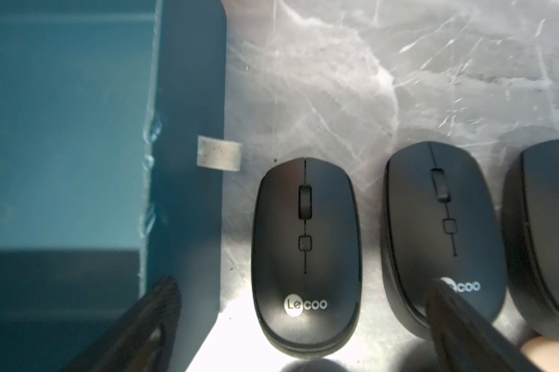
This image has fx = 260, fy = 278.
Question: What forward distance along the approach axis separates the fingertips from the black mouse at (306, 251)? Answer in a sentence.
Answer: Projected onto the approach axis, the distance from the fingertips to the black mouse at (306, 251) comes to 0.033 metres.

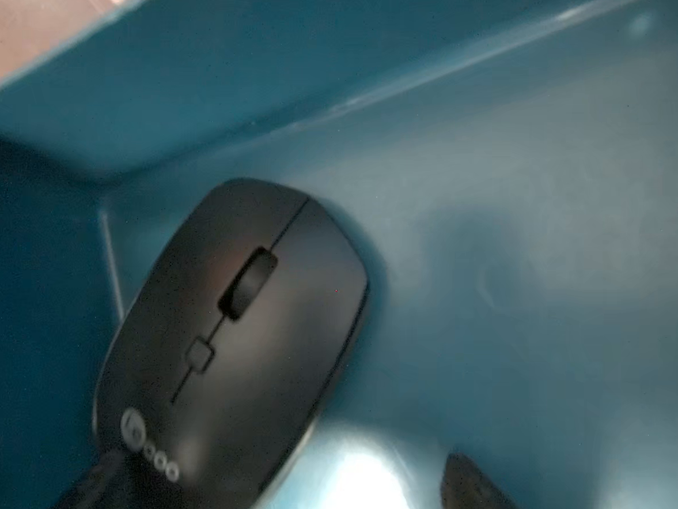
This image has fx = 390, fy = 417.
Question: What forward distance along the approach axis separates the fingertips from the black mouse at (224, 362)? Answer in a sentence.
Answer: Projected onto the approach axis, the distance from the fingertips to the black mouse at (224, 362) comes to 0.015 metres.

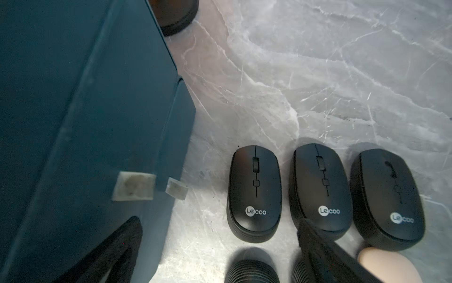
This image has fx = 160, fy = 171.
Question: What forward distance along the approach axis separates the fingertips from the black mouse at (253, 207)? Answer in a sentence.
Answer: Projected onto the approach axis, the distance from the fingertips to the black mouse at (253, 207) comes to 0.055 metres.

